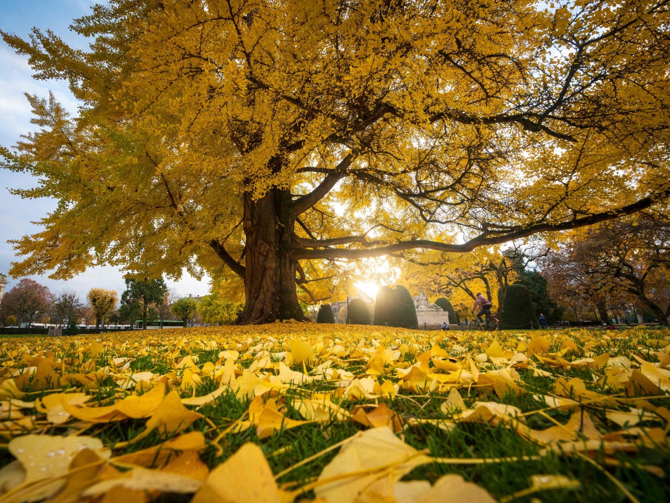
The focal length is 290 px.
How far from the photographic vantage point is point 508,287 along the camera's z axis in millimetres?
14593

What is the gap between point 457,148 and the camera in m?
5.77

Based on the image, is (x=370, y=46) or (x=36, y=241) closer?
(x=370, y=46)

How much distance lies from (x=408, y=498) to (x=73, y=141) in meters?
11.4

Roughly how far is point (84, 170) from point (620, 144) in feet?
31.6

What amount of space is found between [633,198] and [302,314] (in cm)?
748

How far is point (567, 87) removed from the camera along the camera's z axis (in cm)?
412

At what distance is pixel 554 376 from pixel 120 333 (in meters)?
8.95

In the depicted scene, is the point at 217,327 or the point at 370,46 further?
the point at 217,327

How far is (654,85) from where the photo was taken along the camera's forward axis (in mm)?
3998

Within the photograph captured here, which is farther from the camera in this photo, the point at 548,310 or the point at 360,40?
the point at 548,310

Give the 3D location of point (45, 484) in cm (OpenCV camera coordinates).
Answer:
(-42, 34, 42)

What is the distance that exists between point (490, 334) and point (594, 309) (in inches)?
1060

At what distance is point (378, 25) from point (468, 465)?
4.01 meters

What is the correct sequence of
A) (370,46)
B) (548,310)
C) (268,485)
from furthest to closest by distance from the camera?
(548,310)
(370,46)
(268,485)

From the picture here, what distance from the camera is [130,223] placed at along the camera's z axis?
690 cm

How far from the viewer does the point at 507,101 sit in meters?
4.84

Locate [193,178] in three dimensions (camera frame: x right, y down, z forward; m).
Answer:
(-3.71, -1.90, 7.52)

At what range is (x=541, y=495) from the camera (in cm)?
45

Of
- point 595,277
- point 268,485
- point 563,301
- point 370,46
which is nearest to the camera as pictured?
point 268,485

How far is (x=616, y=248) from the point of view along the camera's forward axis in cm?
1232

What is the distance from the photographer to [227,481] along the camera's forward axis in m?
0.37

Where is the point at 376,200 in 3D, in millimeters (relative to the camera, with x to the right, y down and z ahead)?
(1282, -1598, 9072)
